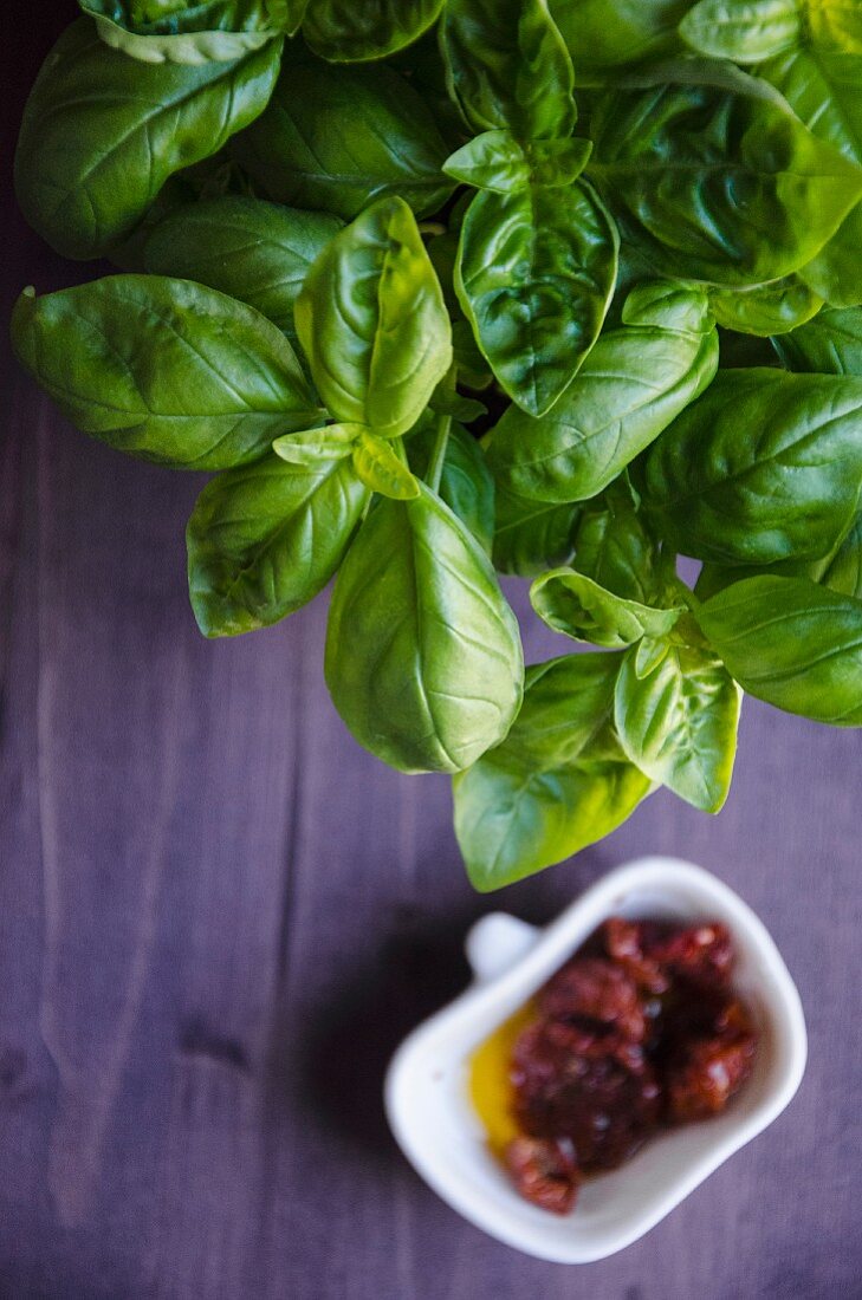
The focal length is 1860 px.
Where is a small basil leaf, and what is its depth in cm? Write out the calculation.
Location: (162, 369)
Edge pixels: (12, 323), (316, 416)
Apparent size = sqrt((316 - 12)^2 + (416 - 323)^2) = 318 px
Physical size ≈ 5.4 cm
Distance = focal length * physical size / apparent size = 1860 * 5.4 / 318 = 31.6 cm
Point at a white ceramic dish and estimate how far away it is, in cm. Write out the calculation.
Location: (506, 987)
Edge pixels: (432, 1185), (767, 933)
Apparent size = sqrt((767 - 432)^2 + (1185 - 933)^2) = 419 px
Physical size ≈ 10.4 cm
Distance = focal length * physical size / apparent size = 1860 * 10.4 / 419 = 46.2 cm
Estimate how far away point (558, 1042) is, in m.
0.483
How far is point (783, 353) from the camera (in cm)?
33.5
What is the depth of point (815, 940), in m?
0.495
